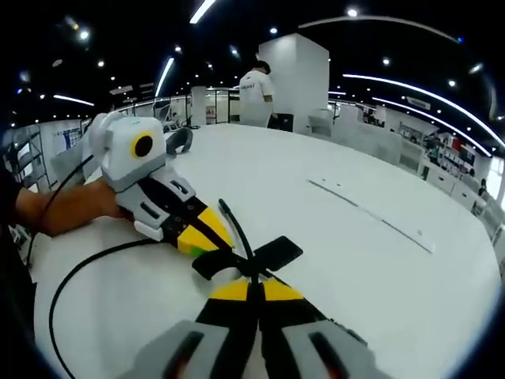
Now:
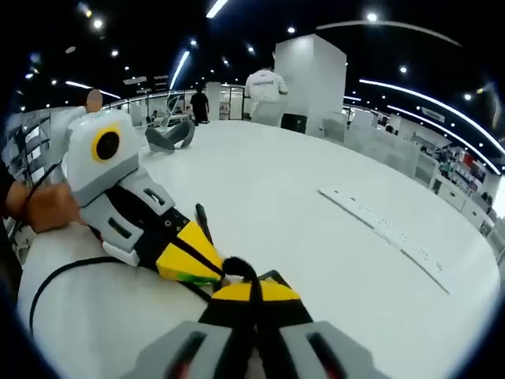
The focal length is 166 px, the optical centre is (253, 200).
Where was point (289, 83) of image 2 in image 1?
[274, 82]
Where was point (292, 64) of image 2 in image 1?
[275, 64]
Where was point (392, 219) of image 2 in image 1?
[376, 198]
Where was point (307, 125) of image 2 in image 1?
[294, 124]
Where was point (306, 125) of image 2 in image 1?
[293, 123]
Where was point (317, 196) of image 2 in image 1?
[308, 184]
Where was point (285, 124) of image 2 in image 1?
[272, 123]
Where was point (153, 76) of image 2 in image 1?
[139, 84]
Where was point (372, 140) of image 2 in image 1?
[358, 133]
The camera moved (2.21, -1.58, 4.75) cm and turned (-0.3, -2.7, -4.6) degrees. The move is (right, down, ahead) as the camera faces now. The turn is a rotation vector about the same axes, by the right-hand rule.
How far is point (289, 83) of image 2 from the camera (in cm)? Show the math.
Same point in image 1: (274, 82)
Lens distortion: too large to triangulate
Depth by eye ≈ 222.2 cm
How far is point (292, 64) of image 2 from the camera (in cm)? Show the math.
Same point in image 1: (275, 64)
Lens distortion: too large to triangulate
Depth by eye ≈ 201.3 cm
